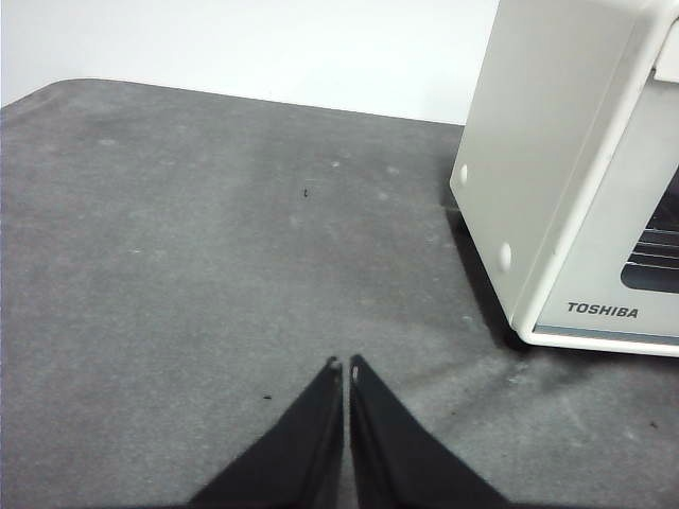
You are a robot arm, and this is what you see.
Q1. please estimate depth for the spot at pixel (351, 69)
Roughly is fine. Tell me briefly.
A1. Looks like 25 inches.

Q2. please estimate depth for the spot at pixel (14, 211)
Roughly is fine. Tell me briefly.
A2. Looks like 14 inches.

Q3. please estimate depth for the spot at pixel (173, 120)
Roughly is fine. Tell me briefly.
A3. Looks like 22 inches.

